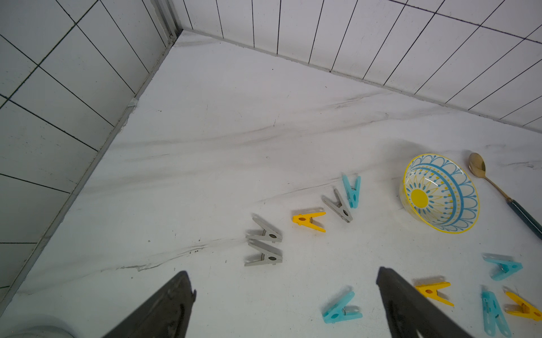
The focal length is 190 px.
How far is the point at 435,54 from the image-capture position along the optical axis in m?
0.378

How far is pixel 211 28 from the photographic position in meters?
0.442

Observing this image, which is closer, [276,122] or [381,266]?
[381,266]

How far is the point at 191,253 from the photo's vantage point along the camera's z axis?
11.07 inches

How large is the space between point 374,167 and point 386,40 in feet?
0.788

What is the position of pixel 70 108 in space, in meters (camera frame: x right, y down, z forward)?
(-0.336, -0.092, 0.305)

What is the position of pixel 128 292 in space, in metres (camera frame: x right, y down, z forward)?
(-0.205, 0.157, 0.258)

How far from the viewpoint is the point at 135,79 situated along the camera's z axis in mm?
402

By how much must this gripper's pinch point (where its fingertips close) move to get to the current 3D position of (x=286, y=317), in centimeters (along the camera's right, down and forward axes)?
(1.0, 14.4, 17.0)

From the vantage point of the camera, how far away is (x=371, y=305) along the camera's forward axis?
281 mm

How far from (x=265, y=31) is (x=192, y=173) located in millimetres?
328

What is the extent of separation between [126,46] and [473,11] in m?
0.620

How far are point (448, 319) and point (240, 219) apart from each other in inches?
10.60

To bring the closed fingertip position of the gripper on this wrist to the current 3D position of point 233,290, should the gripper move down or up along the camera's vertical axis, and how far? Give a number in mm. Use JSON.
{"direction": "down", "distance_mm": 111}

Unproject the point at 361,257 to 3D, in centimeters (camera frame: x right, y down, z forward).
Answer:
(13.1, 13.1, 30.3)

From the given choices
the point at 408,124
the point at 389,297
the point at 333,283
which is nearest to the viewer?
the point at 389,297

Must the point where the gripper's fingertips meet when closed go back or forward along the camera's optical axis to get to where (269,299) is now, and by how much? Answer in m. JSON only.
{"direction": "forward", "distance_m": 0.175}

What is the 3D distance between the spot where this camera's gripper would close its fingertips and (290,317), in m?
0.224

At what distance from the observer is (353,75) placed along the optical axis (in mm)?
452

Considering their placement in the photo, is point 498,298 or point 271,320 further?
point 498,298

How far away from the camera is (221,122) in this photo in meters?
0.362

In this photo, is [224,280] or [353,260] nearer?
[224,280]

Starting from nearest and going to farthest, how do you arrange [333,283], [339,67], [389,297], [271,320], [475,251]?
1. [389,297]
2. [271,320]
3. [333,283]
4. [475,251]
5. [339,67]

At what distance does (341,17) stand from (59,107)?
49.7 centimetres

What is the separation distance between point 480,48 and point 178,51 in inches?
23.39

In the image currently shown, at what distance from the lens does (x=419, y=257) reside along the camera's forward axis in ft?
1.023

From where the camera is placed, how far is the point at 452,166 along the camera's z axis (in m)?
0.319
